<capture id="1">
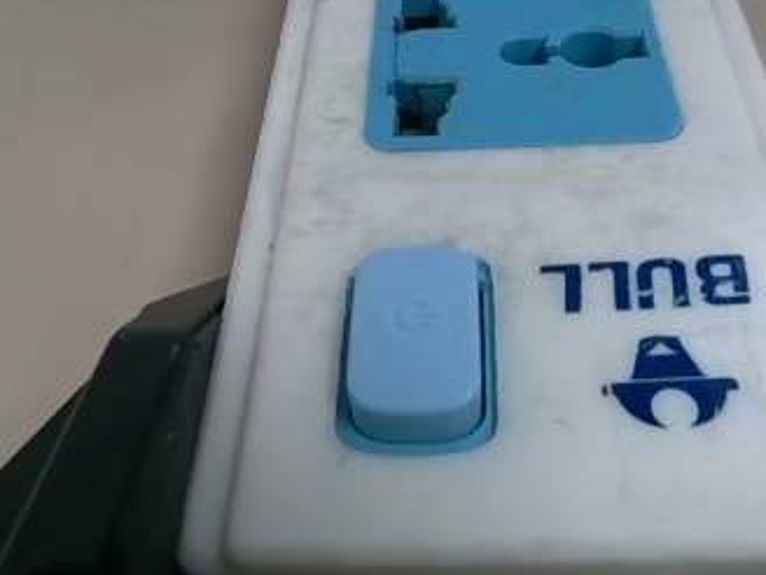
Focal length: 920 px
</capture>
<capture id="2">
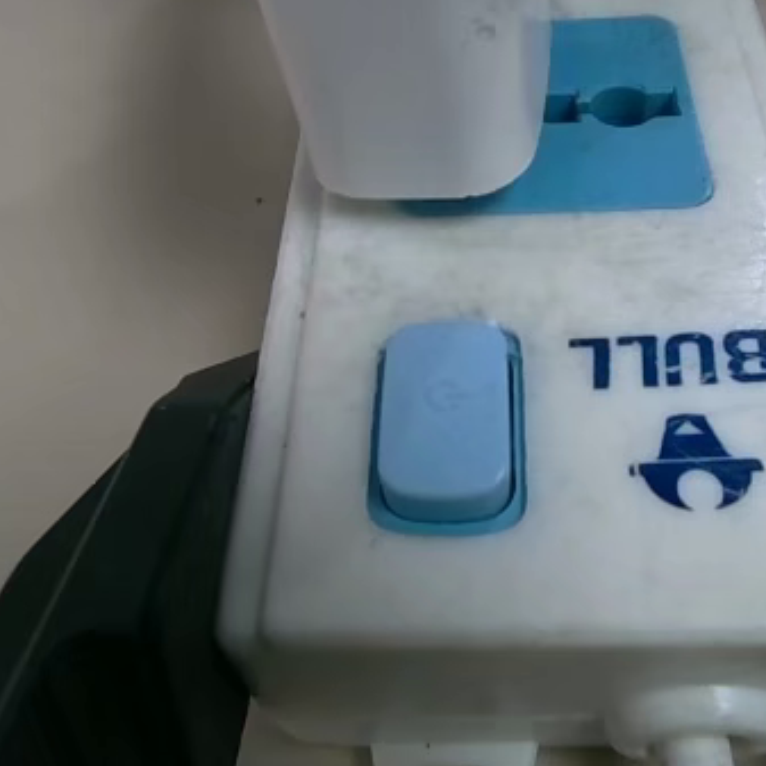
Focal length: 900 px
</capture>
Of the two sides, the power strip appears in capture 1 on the right.
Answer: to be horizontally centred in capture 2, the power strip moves left.
